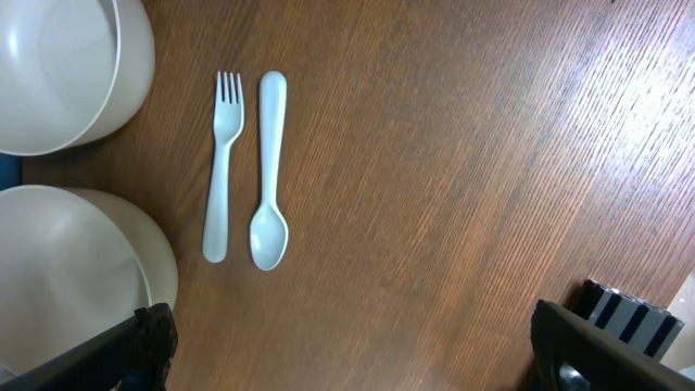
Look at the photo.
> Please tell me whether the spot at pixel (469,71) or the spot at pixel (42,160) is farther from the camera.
the spot at pixel (42,160)
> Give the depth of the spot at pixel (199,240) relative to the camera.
31.5 centimeters
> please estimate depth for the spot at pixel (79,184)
32.2 centimeters
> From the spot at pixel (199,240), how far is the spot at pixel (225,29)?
18.0 centimeters
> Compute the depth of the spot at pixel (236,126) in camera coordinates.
28.7 centimeters
